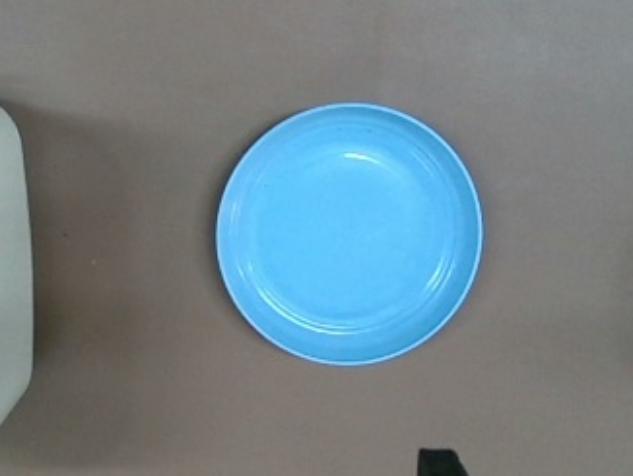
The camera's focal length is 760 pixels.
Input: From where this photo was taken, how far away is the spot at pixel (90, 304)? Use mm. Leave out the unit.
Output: 578
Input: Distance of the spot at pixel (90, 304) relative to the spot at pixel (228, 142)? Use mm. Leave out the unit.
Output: 165
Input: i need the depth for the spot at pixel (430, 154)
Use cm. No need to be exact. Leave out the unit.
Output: 57
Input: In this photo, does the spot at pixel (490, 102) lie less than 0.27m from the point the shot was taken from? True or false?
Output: false
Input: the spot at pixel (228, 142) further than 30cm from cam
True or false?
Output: true
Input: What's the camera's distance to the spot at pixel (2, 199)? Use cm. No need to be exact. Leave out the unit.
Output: 48
